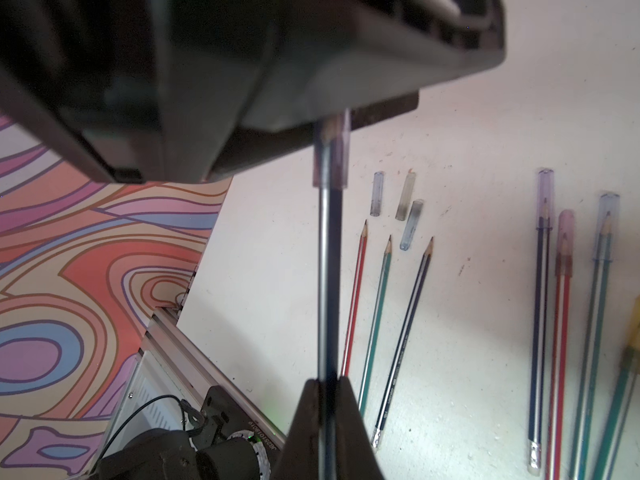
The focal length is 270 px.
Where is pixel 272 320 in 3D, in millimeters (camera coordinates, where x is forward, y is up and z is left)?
(342, -94, 59)

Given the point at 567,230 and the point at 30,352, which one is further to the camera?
the point at 30,352

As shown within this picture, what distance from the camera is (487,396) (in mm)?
204

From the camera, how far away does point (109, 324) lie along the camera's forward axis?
45.2 cm

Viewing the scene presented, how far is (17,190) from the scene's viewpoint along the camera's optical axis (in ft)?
1.137

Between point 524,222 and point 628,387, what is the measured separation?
11.7 cm

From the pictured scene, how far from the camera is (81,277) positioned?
41.1cm

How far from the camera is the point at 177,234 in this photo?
496mm

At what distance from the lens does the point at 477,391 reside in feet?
0.681

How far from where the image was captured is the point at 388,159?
1.010 ft

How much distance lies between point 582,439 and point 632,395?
0.041m

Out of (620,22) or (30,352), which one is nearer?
(620,22)

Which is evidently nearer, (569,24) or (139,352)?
(569,24)

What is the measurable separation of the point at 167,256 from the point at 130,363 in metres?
0.187

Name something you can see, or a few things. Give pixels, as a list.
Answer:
- dark pencil (327, 271)
- clear purplish cover (333, 153)

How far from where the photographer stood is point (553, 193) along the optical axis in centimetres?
21.2

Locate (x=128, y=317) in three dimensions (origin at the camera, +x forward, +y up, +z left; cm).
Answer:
(46.9, -12.2, 32.4)

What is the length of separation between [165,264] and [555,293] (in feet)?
1.782
